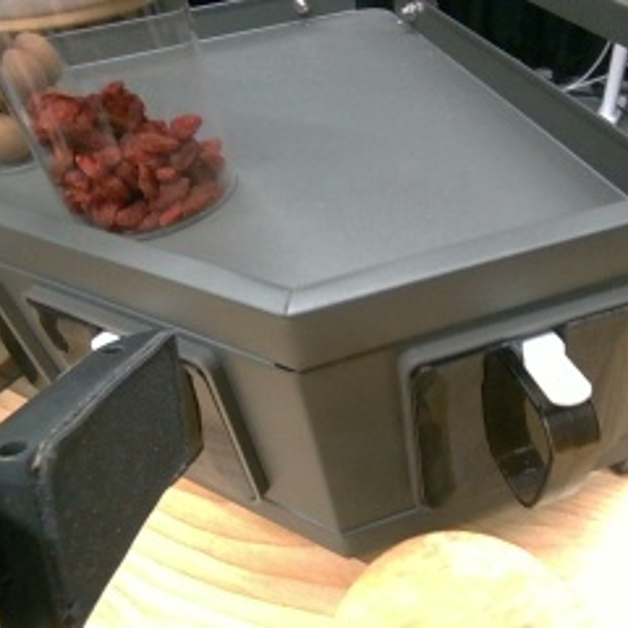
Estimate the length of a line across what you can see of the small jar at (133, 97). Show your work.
True span ≈ 5.5 cm
Edges: (24, 126), (199, 81)
Span in the image = sqrt((199 - 24)^2 + (126 - 81)^2) = 181 px
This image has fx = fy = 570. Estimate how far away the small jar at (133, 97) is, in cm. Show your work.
Depth = focal length * true span / span in the image = 570 * 5.5 / 181 = 17.3 cm
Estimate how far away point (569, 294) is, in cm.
16.3
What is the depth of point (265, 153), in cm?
23.9
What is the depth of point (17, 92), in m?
0.168
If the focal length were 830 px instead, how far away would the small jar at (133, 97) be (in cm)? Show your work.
Depth = focal length * true span / span in the image = 830 * 5.5 / 181 = 25.2 cm
